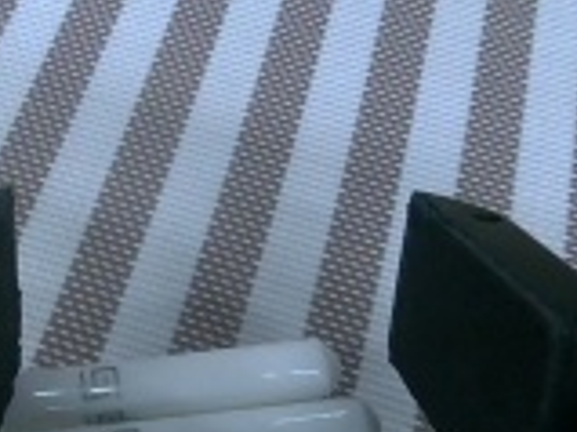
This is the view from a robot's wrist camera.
In this image, the depth of point (473,114) is roughly 179 millimeters.
From the viewpoint of this photo, the striped placemat at (234,56) is 174 millimeters away.
The depth of point (324,419) is 99 millimeters.
The range offset of point (379,96) beyond point (70,266) is 32 millimeters.
The camera sees point (357,1) at a depth of 187 millimeters.
Seen from the camera, of point (183,404) and point (502,404) the further one is point (183,404).
distance from point (183,404) to the striped placemat at (234,56) is roughly 85 millimeters
